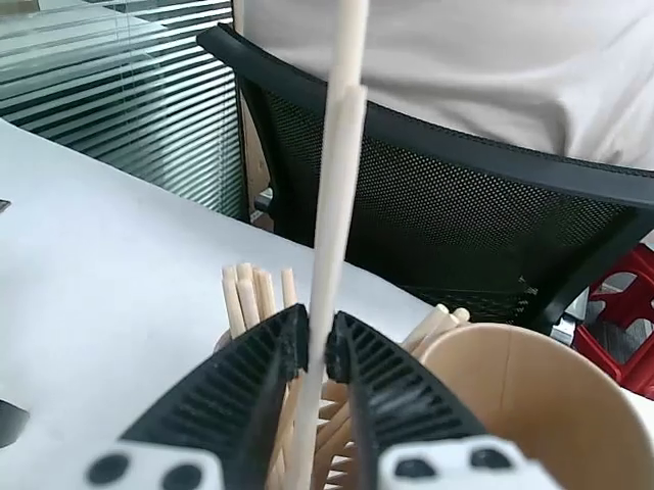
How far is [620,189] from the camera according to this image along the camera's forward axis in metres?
0.378

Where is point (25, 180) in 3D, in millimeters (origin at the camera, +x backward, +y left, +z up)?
(-486, 330, 69)

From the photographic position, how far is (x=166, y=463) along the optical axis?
7.4cm

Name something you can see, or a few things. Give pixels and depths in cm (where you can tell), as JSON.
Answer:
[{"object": "wooden chopstick", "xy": [343, 133]}, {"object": "black mesh office chair", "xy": [459, 215]}, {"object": "paper cup", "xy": [530, 408], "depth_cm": 21.5}]

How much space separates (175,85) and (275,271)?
81.7cm

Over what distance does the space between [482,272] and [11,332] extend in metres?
0.470

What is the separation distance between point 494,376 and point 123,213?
15.44 inches

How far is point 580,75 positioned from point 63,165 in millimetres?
524

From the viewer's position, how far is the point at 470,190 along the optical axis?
1.453 ft

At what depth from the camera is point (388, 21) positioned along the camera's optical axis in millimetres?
402

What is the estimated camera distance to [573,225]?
0.456 m

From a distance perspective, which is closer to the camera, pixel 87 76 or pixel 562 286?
pixel 562 286

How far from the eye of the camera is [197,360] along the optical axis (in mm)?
342

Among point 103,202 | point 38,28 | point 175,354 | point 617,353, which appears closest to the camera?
point 175,354

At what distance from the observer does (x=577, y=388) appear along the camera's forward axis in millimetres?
195

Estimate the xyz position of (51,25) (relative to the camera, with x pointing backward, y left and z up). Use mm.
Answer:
(-781, 489, 375)

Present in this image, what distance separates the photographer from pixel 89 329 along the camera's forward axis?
0.352 meters

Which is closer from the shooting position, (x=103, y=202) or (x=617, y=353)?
(x=103, y=202)
